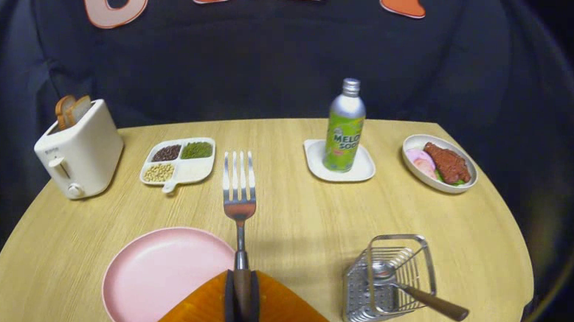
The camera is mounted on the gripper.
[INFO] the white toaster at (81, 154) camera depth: 337 millimeters.
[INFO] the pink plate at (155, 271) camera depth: 273 millimeters.
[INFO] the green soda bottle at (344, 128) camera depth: 402 millimeters.
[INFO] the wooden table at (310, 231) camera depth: 360 millimeters.
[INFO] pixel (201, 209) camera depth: 395 millimeters.
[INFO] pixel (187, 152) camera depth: 517 millimeters.
